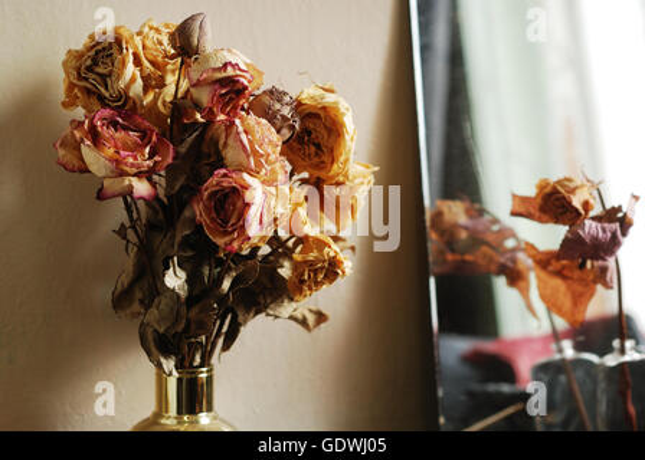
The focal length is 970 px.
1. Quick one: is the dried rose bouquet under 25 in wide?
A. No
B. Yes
B.
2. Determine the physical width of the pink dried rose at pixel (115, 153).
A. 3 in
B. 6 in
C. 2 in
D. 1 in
A.
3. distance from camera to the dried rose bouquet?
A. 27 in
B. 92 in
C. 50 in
A.
